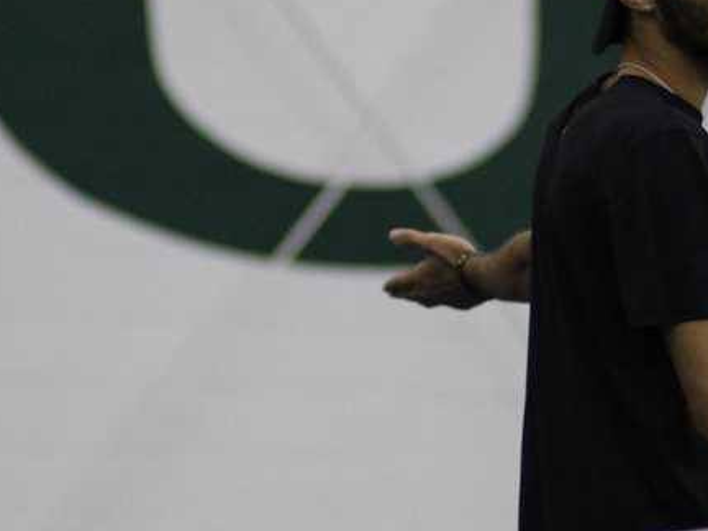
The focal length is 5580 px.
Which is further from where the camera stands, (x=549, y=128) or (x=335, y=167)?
(x=335, y=167)

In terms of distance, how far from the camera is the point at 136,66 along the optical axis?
15099mm

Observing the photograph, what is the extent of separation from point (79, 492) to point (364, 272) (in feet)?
4.67

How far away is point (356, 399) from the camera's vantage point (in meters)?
15.6

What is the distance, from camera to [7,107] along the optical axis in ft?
48.1

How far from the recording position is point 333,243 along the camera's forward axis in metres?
15.7

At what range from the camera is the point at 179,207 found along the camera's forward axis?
50.1ft

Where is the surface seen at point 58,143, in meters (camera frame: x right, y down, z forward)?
(-0.79, -0.32, 14.84)

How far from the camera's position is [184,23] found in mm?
15254

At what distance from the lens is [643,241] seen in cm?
604

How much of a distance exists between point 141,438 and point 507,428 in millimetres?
1668

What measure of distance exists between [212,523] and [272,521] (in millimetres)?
252

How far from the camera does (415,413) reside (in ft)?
52.0

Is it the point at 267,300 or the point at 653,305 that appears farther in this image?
the point at 267,300

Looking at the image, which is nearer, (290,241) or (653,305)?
(653,305)

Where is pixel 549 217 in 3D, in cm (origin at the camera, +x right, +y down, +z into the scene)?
(23, -6, 642)

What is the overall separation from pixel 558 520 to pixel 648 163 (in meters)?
0.47

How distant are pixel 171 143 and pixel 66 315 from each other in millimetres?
739

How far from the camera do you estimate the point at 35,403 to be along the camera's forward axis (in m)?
14.6

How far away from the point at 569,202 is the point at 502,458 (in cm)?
987

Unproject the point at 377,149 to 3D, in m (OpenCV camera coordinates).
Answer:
(0.07, -0.33, 15.87)
